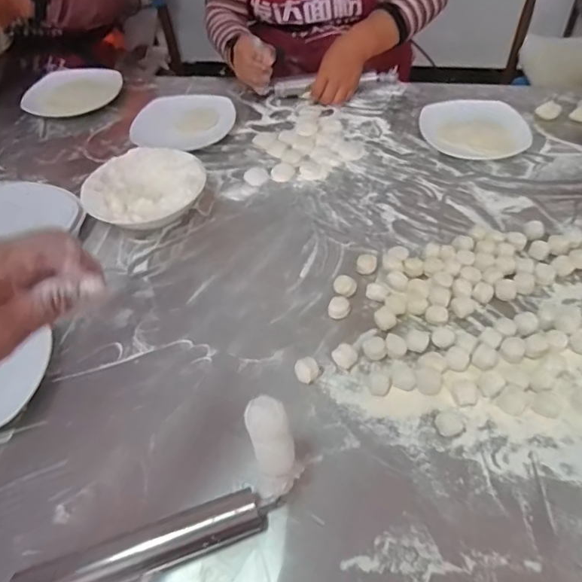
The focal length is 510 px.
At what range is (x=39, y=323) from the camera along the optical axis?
28.3cm

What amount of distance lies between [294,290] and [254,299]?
5.2cm

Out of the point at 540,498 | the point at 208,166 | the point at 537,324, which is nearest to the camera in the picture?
the point at 540,498

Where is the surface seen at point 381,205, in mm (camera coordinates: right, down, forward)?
(139, -130, 762)

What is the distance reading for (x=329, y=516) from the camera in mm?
477

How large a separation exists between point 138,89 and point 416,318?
73.3cm

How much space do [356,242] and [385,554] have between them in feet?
1.304

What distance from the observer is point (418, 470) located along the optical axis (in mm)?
499

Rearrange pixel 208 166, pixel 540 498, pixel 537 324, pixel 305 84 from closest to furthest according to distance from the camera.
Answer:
pixel 540 498
pixel 537 324
pixel 208 166
pixel 305 84

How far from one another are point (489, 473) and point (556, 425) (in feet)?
0.307

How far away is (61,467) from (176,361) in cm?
15.4

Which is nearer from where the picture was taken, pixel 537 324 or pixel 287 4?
pixel 537 324

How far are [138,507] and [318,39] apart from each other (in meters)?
0.971

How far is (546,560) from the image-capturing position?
0.441 m

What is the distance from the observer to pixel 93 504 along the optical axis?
498 millimetres

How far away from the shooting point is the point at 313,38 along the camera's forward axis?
1.084 meters

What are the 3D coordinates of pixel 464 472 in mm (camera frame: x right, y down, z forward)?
(172, 177, 496)

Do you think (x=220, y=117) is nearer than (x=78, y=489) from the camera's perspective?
No

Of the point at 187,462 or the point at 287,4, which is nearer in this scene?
the point at 187,462

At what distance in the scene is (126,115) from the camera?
94.5 cm

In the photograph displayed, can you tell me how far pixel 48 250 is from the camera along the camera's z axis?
0.293m

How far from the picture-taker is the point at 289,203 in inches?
30.48

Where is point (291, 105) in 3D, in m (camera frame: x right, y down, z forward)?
(0.004, -0.352, 0.962)
